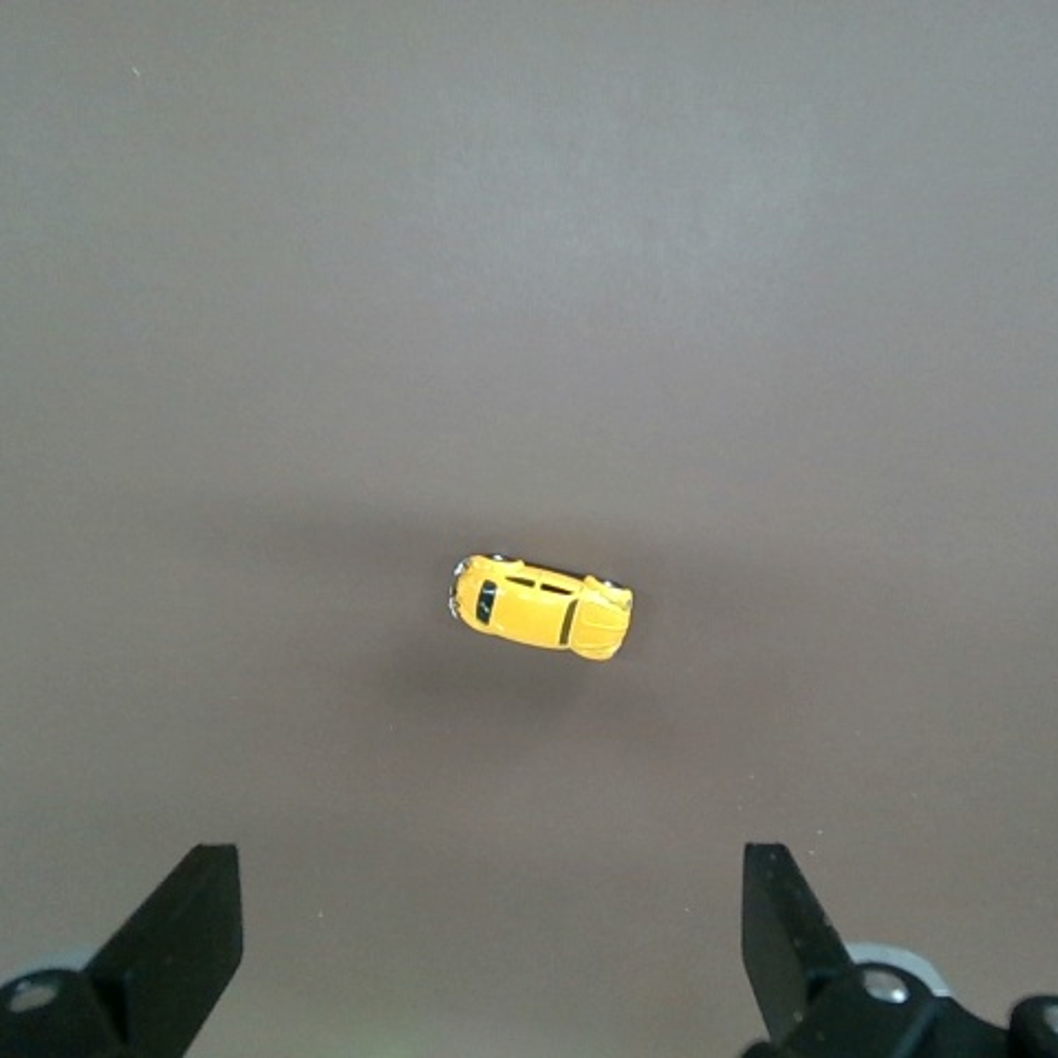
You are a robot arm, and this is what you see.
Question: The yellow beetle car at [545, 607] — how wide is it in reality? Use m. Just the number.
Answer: 0.044

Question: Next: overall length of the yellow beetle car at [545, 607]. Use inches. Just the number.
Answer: 4.2

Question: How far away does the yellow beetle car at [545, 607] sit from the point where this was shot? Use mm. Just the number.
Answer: 496

